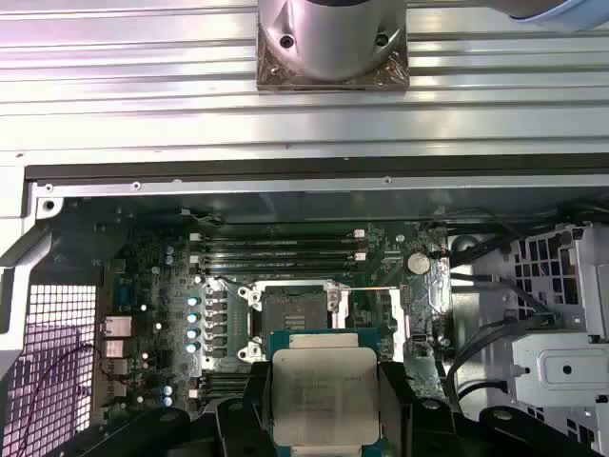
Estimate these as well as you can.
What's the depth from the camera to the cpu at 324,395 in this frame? Close to 6.0 inches.
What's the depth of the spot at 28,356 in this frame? Close to 9.3 inches.
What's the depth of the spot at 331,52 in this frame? Close to 13.7 inches.
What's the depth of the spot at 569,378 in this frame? Close to 9.9 inches.
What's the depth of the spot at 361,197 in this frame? Close to 10.7 inches.
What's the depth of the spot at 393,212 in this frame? Close to 13.0 inches.
